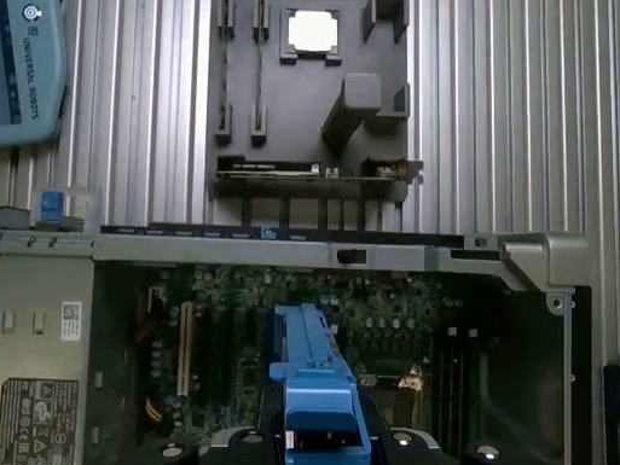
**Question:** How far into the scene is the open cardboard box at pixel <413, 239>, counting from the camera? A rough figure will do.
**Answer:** open cardboard box not found

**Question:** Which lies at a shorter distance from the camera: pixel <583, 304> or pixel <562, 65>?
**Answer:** pixel <583, 304>

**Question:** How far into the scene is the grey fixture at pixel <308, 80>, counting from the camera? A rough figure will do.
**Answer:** about 49 cm

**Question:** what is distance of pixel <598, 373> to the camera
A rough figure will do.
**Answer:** about 52 cm

